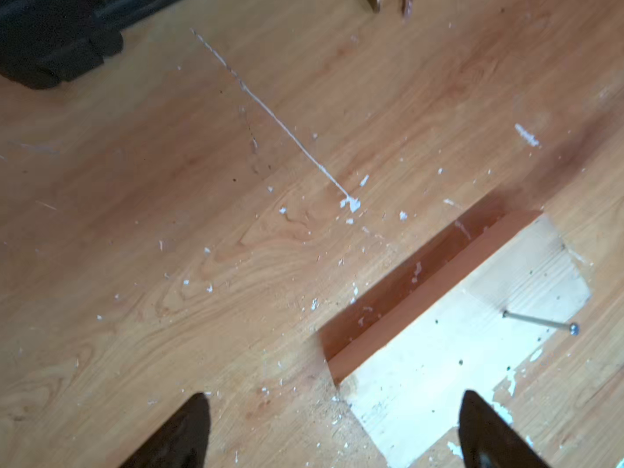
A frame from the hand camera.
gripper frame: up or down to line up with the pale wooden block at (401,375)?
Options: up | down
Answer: down
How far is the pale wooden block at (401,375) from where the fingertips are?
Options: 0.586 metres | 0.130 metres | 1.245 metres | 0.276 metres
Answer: 0.130 metres
